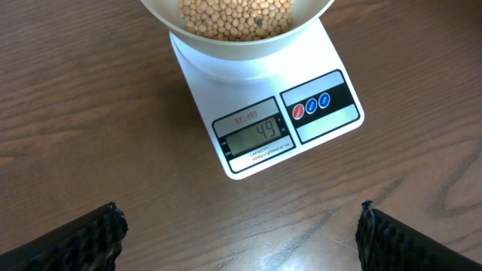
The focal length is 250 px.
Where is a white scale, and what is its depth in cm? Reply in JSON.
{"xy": [279, 105], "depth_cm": 24.3}
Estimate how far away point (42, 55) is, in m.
0.27
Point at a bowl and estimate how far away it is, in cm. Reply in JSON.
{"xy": [243, 49], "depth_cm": 17.1}
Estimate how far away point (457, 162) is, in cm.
25.6
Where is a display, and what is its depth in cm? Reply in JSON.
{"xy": [263, 132], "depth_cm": 24.1}
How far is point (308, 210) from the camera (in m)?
0.25
